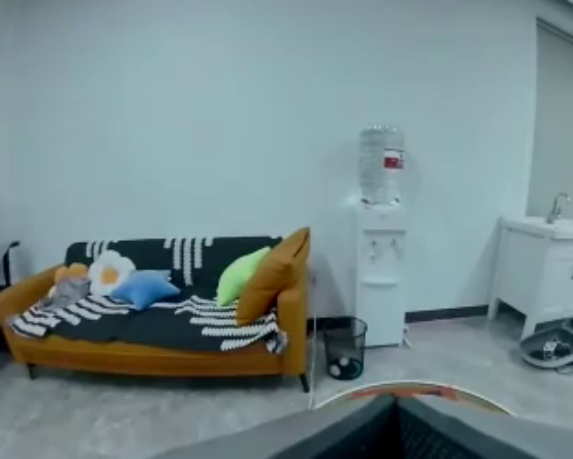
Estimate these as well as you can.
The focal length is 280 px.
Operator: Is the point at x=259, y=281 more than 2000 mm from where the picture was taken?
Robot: no
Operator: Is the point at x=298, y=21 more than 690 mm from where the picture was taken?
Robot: yes
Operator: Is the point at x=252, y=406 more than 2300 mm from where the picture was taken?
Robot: no
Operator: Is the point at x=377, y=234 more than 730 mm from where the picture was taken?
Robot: yes
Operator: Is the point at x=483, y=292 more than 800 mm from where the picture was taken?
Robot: yes
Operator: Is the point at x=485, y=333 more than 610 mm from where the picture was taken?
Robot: yes
